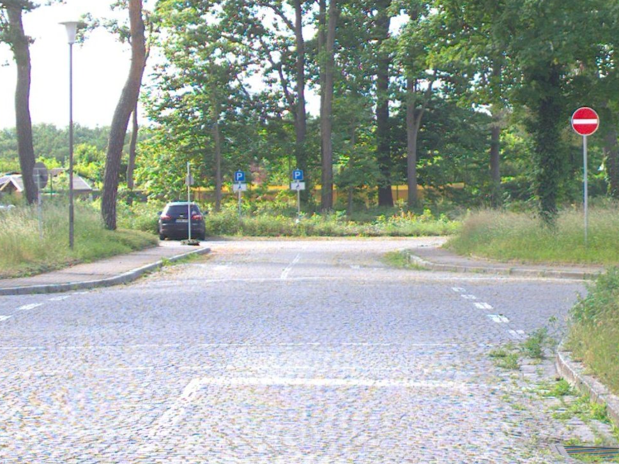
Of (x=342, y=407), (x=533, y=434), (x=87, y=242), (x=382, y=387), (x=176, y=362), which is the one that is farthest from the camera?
(x=87, y=242)

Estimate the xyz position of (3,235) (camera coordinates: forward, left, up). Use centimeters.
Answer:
(4533, 632, -8)

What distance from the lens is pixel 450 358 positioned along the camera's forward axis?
20.5 meters

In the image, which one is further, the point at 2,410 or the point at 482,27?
the point at 482,27

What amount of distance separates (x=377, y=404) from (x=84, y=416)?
2230 mm

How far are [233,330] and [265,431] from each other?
10.5 m

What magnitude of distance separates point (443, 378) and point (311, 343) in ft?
12.9

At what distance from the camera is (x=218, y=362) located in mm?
19791

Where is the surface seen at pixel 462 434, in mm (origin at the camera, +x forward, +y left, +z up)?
(14101, -983, -1299)

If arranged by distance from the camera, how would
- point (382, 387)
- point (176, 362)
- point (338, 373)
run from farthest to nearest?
point (176, 362), point (338, 373), point (382, 387)

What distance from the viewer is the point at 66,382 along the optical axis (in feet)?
59.2

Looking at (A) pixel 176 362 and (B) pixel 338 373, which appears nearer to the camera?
(B) pixel 338 373

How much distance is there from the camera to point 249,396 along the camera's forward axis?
54.2 ft

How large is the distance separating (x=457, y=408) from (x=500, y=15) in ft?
114

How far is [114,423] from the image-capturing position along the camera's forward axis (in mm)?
14578

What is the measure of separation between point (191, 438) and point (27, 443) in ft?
3.30

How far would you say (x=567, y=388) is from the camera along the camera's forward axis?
1795cm

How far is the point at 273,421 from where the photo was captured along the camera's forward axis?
578 inches

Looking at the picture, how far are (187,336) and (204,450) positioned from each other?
34.7ft

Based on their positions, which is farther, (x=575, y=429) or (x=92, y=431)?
(x=575, y=429)

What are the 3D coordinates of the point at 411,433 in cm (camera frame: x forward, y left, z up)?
(1419, -66, -130)

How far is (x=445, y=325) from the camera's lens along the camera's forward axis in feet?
83.3

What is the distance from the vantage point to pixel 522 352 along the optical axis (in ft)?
69.0
